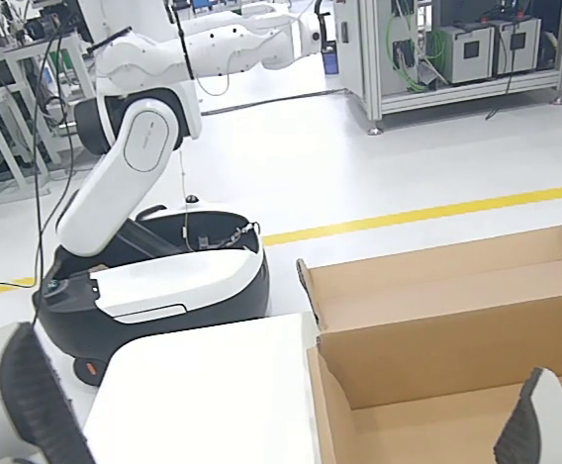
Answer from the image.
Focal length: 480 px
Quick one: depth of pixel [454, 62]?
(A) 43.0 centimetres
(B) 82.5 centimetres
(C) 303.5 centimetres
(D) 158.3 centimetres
(C)
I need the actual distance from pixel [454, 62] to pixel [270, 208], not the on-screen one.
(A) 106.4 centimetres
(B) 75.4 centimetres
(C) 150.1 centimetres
(C)
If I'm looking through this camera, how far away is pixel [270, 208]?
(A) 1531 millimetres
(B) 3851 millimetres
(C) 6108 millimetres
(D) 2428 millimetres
(D)
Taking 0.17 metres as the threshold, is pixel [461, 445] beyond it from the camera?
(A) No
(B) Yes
(B)
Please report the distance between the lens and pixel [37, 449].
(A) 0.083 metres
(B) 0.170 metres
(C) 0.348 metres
(A)
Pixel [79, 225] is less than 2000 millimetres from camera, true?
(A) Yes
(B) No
(A)
